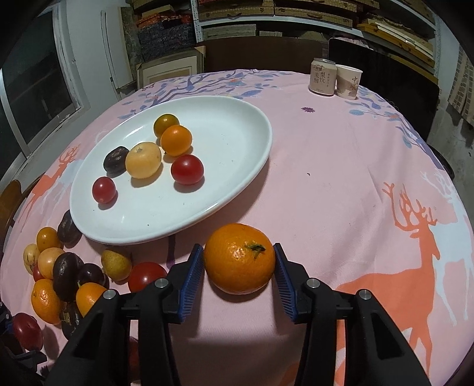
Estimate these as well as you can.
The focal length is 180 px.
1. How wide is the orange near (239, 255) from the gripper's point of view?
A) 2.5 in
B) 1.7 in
B
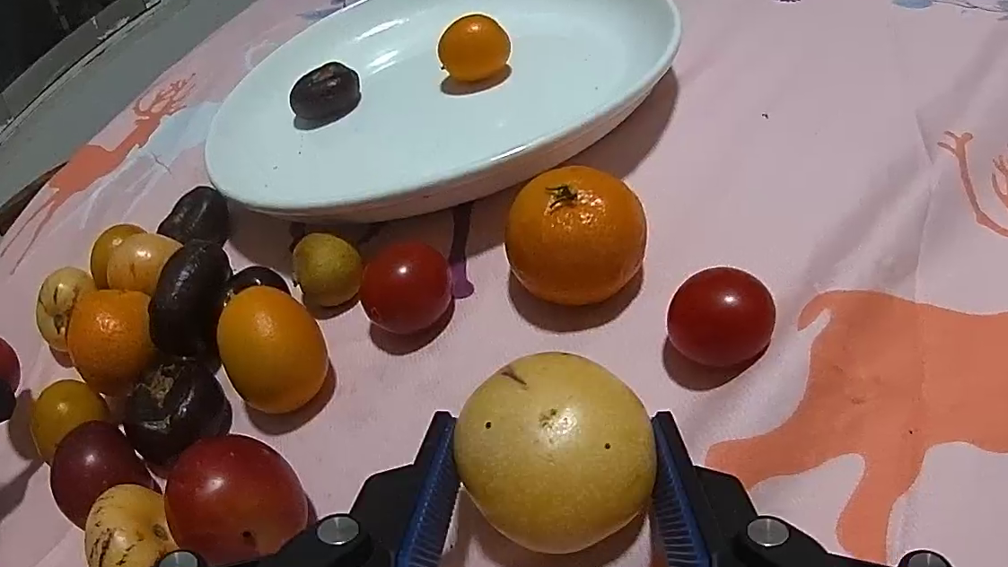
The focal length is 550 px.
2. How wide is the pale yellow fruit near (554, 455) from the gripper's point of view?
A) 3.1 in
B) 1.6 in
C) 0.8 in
B
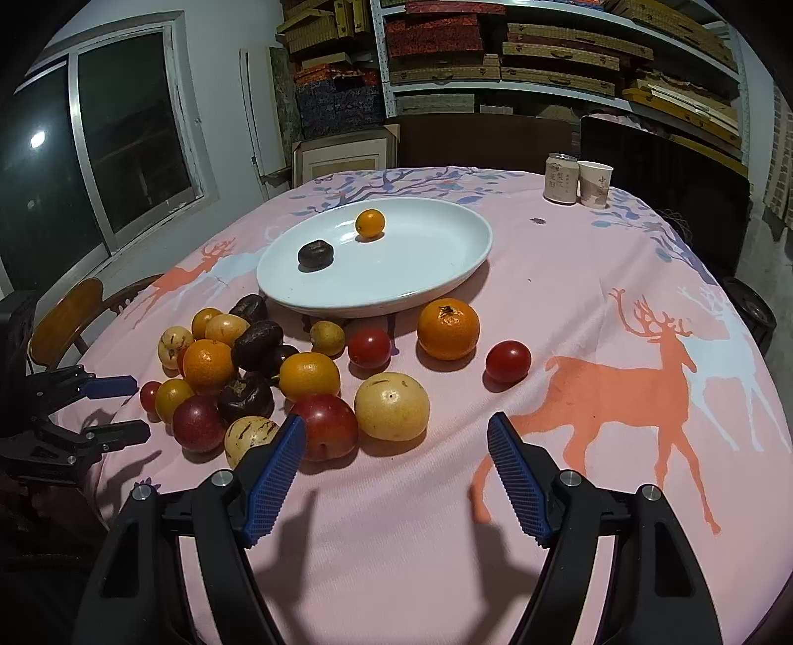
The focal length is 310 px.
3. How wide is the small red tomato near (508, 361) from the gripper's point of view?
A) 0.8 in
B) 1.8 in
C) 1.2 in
C
